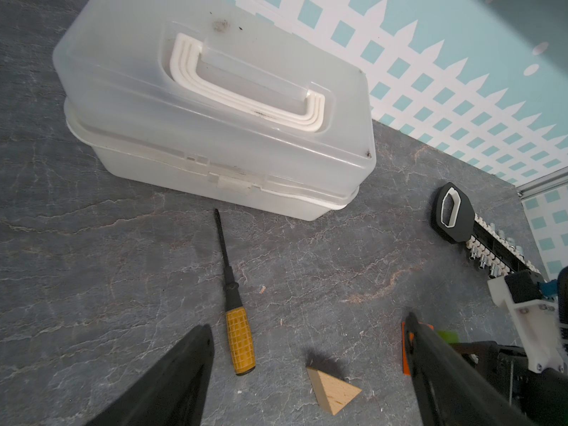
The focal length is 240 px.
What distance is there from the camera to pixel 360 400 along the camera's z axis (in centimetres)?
27.4

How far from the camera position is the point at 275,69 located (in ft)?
0.71

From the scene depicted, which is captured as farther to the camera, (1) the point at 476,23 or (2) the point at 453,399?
(1) the point at 476,23

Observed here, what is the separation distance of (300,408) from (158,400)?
9.30 inches

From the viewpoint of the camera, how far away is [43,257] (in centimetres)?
22.5

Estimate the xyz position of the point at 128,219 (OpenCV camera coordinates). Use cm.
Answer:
(-15.5, 0.6, 25.7)

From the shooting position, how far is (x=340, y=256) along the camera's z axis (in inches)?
13.05

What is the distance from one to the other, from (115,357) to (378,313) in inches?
11.49

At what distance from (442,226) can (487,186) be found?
11.65 inches

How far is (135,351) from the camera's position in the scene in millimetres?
224

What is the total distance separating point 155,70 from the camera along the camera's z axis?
6.86 inches

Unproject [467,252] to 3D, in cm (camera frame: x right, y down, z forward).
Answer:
(36.6, 7.3, 44.2)

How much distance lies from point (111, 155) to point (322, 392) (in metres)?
0.29

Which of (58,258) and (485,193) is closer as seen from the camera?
(58,258)

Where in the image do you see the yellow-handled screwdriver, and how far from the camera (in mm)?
(239, 342), 234 mm

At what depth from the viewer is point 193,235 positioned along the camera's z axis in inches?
10.74

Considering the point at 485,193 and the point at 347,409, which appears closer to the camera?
the point at 347,409

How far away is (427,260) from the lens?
1.288 ft
